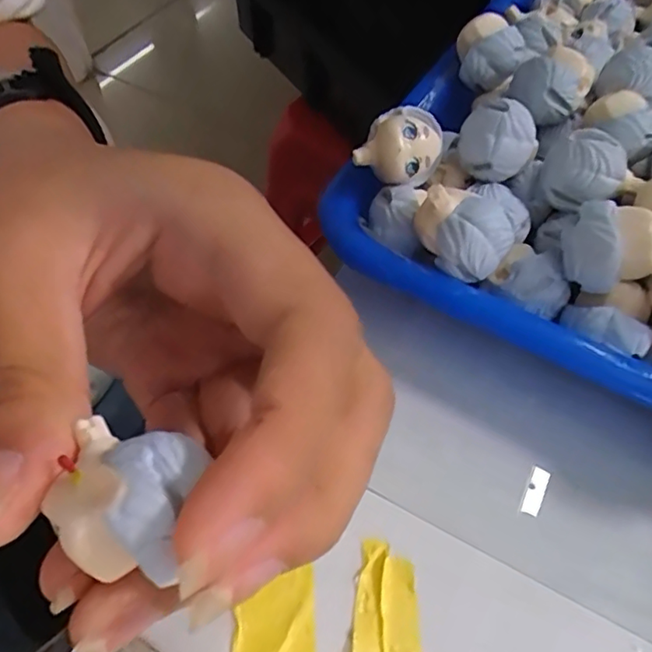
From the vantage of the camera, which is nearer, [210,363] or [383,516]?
[210,363]

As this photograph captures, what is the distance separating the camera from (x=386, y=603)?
14.2 centimetres

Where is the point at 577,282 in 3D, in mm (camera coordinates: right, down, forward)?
(70, -12, 159)

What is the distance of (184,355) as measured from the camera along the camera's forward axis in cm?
12.8

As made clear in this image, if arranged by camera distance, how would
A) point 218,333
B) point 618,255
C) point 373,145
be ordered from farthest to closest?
point 373,145 > point 618,255 > point 218,333

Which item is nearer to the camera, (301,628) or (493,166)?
(301,628)

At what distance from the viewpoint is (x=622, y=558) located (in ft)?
0.499

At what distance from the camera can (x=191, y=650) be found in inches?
5.27

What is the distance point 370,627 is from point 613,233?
115mm

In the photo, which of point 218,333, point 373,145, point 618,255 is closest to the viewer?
point 218,333

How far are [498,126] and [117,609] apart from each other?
0.525 feet

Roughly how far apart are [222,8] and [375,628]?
7.140 ft

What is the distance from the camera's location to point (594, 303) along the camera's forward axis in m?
0.161

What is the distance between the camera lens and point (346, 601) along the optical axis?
142 mm

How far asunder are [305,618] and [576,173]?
0.144m

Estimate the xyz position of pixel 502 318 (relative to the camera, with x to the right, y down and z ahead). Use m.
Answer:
(0.049, -0.002, 0.160)

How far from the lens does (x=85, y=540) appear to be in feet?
0.282

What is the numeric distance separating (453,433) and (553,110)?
0.115 metres

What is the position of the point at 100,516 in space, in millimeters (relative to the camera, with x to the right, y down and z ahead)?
(-33, 28, 83)

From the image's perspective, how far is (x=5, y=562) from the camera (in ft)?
0.878

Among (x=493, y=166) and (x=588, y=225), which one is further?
(x=493, y=166)

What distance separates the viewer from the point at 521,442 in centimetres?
16.6
